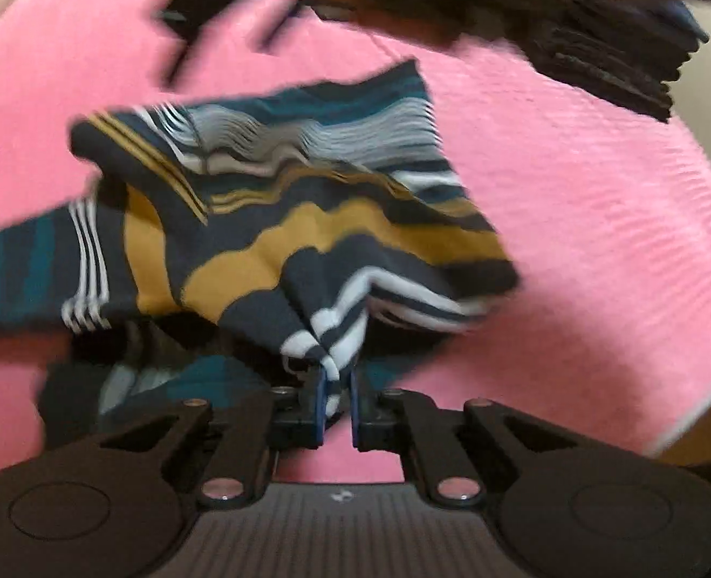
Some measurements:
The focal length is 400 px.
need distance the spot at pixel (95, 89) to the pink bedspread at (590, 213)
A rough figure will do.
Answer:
62 cm
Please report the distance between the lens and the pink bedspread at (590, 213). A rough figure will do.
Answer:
40 cm
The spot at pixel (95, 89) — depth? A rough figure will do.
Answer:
39 cm
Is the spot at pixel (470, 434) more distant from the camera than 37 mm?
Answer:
yes
